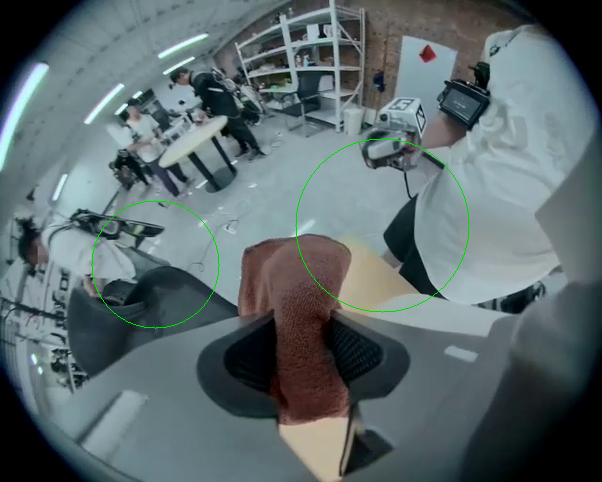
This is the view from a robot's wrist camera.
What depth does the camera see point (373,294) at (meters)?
0.38
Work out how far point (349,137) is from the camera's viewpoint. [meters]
1.96
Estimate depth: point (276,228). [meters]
1.42
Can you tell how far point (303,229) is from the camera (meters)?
1.37
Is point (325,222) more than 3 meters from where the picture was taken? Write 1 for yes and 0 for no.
0
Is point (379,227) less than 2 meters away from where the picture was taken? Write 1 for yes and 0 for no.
1
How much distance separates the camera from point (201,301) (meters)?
0.32
